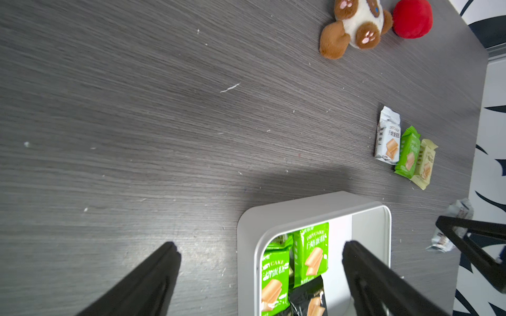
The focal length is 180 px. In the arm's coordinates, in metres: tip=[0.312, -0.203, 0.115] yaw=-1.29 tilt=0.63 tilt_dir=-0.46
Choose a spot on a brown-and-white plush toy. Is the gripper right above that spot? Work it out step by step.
Brown-and-white plush toy: at (362, 18)
Spot straight below the gripper: (213, 204)
Error right in the picture ≈ 0.177 m
Error up in the picture ≈ 0.205 m
Picture right, in the arm's axes = (cos(yaw), sin(yaw)) = (cos(-1.29), sin(-1.29)) = (0.277, -0.961)
Picture up, in the arm's axes = (-sin(yaw), cos(yaw)) = (0.961, 0.277)
Move = error right · picture right + error up · picture up = 0.177 · (0.277, -0.961) + 0.205 · (0.961, 0.277) = (0.246, -0.113) m
Goal = tip + move = (0.312, -0.203) + (0.246, -0.113) = (0.558, -0.316) m
Length of the move = √(0.246² + (-0.113)²) = 0.271 m
Lined up (within 0.02 m)? 0.271 ≥ 0.02, so no
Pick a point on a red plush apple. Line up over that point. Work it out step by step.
Red plush apple: at (412, 14)
Spot straight below the gripper: (213, 204)
Error right in the picture ≈ 0.304 m
Error up in the picture ≈ 0.250 m
Picture right, in the arm's axes = (cos(yaw), sin(yaw)) = (cos(-1.29), sin(-1.29)) = (0.277, -0.961)
Picture up, in the arm's axes = (-sin(yaw), cos(yaw)) = (0.961, 0.277)
Move = error right · picture right + error up · picture up = 0.304 · (0.277, -0.961) + 0.250 · (0.961, 0.277) = (0.324, -0.223) m
Goal = tip + move = (0.312, -0.203) + (0.324, -0.223) = (0.636, -0.426) m
Length of the move = √(0.324² + (-0.223)²) = 0.393 m
Lined up already (within 0.02 m)? 0.393 ≥ 0.02, so no
